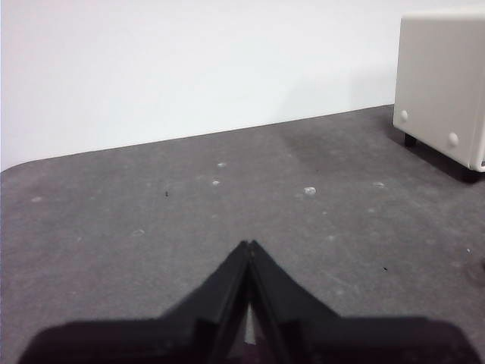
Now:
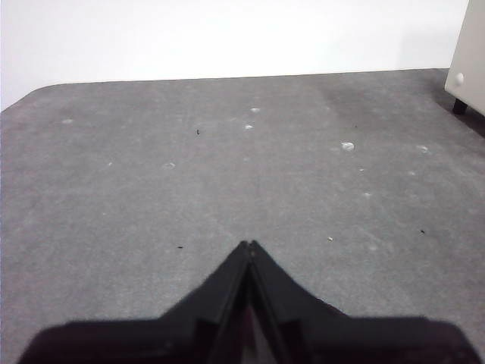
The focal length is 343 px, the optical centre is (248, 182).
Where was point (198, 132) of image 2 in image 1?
[167, 194]
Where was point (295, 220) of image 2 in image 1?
hidden
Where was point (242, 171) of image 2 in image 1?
[210, 228]
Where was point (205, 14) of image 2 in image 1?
[165, 81]
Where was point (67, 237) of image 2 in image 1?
[37, 323]
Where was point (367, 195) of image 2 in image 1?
[331, 238]
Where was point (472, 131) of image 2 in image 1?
[424, 162]
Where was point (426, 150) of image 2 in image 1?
[383, 186]
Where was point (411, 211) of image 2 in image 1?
[374, 249]
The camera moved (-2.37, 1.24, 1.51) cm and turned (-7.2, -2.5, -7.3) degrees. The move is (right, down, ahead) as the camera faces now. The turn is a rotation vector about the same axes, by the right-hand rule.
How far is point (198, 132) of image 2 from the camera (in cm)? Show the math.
In image 1: (167, 194)
Lens distortion: small
With the camera's turn undone = (167, 194) rotated by (7.2, 2.5, 7.3) degrees = (184, 142)
Disparity in x = 184 - 198 = -14 px
Pixels from centre = 184 - 248 = -64 px
Depth = (focal length * move right - pixels from centre * move ahead) / disparity = (343 * (-2.37) - (-64) * 1.51) / (-14) = (-812.91 - (-96.64)) / (-14) = -716.27 / (-14) = 51.2 cm
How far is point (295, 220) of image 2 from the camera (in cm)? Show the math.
In image 1: hidden, so can't triangulate
Depth by eye: about 33.4 cm
